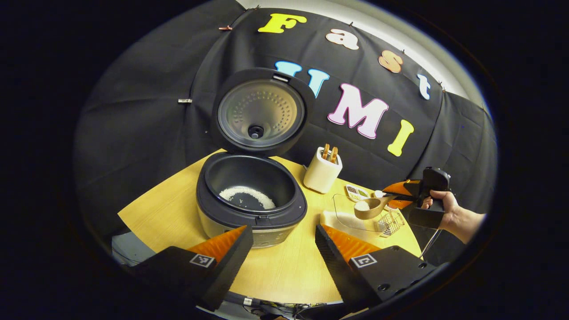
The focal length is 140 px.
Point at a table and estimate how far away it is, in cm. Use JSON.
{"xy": [285, 270], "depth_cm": 23.1}
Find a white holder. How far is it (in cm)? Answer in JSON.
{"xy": [322, 171], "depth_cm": 55.3}
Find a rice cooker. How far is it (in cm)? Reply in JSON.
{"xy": [250, 195], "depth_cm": 37.1}
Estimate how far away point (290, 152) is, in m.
0.862
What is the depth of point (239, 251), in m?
0.092
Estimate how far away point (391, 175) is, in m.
0.855
